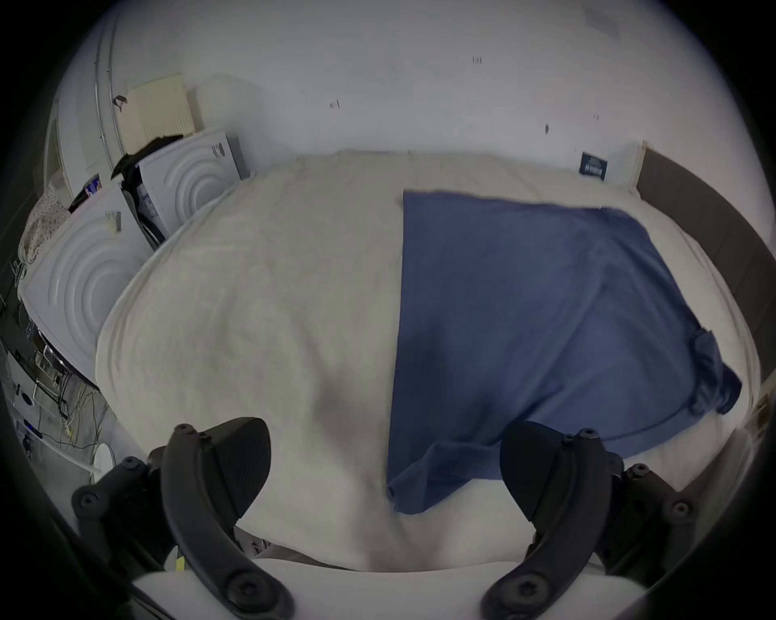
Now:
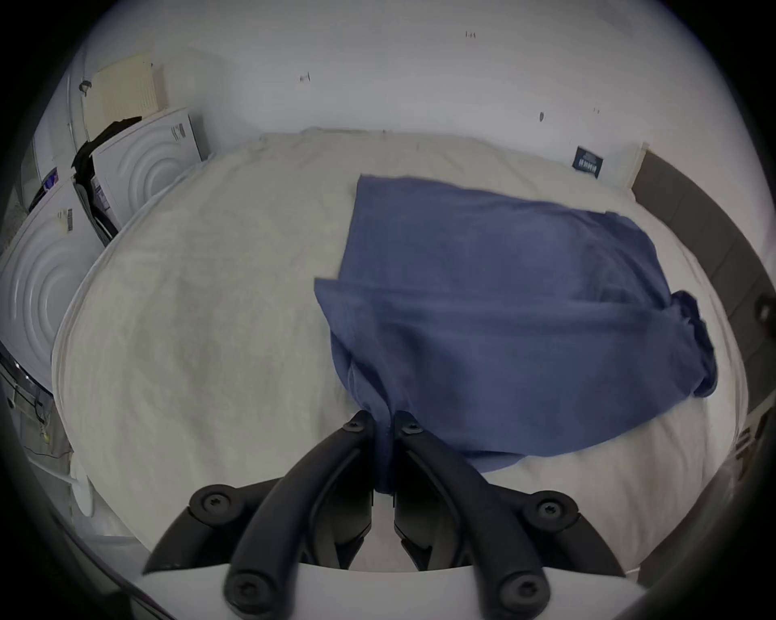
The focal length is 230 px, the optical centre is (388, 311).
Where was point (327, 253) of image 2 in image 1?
[390, 242]
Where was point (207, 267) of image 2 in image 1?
[289, 253]
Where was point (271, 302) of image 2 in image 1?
[354, 272]
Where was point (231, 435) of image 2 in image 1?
[329, 356]
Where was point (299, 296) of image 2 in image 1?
[375, 268]
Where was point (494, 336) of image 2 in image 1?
[513, 288]
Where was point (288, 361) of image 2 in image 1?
[374, 305]
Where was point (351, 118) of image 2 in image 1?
[378, 141]
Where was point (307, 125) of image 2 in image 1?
[339, 148]
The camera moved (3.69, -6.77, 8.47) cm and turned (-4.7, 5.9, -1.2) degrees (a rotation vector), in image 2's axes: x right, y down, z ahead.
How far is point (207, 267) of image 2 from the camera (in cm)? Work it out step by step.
In image 1: (289, 253)
Lens distortion: too large to triangulate
Estimated depth ~ 22.8 cm
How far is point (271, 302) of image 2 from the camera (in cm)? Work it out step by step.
In image 1: (354, 272)
Lens distortion: too large to triangulate
Estimated depth ~ 19.9 cm
